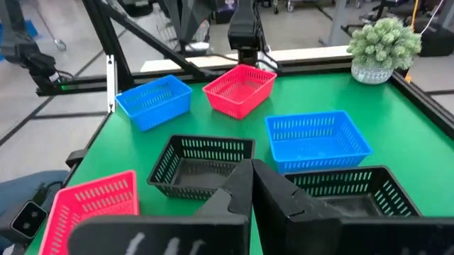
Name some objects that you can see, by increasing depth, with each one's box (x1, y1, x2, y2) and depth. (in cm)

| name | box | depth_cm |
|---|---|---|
| black plastic basket | [284, 166, 421, 217] | 34.3 |
| red plastic basket | [39, 170, 139, 255] | 36.0 |
| black plastic basket | [148, 135, 255, 200] | 42.0 |
| blue plastic basket | [265, 110, 372, 174] | 43.5 |
| potted green plant | [347, 18, 421, 84] | 50.4 |
| blue plastic basket | [116, 75, 192, 131] | 57.9 |
| red plastic basket | [203, 64, 277, 119] | 59.3 |

